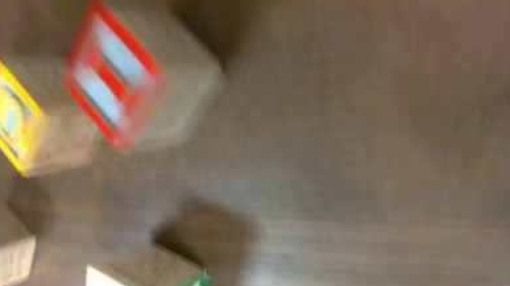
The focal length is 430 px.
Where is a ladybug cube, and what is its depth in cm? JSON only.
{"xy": [144, 75], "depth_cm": 11.3}
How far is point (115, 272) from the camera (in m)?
0.149
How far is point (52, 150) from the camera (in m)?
0.163
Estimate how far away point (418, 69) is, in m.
0.104
